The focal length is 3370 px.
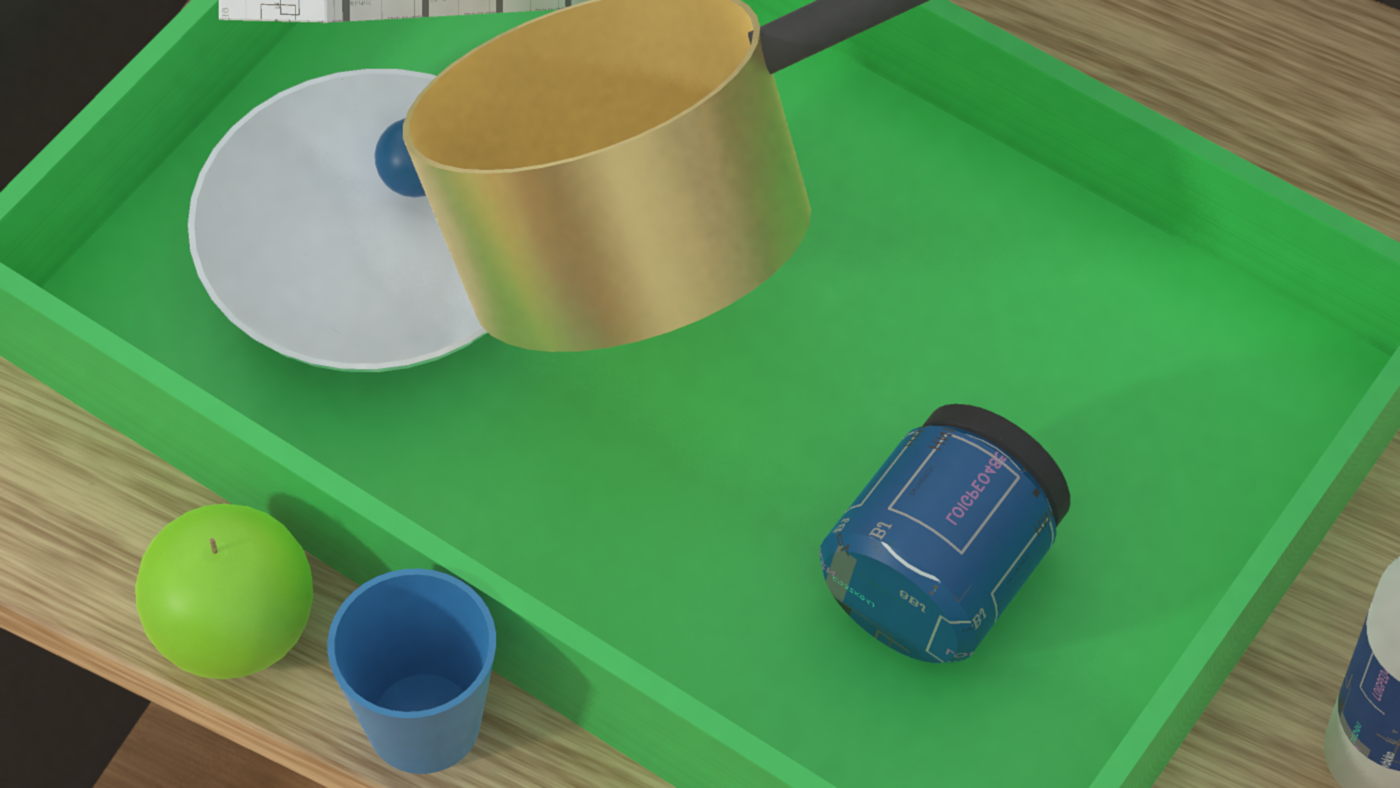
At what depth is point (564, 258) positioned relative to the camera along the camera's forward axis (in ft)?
4.87

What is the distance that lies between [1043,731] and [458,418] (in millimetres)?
321

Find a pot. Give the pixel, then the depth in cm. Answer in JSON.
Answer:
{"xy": [635, 199], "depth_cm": 146.9}

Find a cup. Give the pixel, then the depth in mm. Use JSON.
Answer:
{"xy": [415, 666], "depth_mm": 1547}

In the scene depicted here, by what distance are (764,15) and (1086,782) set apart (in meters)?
0.46

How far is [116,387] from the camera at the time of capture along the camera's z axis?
1.58 metres

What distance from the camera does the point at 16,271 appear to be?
5.374 ft

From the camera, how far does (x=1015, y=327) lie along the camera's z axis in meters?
1.66

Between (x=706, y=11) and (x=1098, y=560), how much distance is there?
317 mm

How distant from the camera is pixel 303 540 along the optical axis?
1583 millimetres

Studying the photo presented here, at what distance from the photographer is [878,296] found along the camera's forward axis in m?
1.67

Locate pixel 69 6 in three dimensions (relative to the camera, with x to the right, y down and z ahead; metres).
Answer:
(-0.340, -0.209, 1.815)

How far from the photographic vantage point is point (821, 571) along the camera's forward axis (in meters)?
1.58

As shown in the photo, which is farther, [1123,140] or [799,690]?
[1123,140]

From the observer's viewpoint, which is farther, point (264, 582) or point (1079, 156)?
point (1079, 156)

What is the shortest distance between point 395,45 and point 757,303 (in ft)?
0.81

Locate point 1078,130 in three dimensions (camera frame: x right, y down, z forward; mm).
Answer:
(187, -130, 1668)

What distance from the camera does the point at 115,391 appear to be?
1.59 m
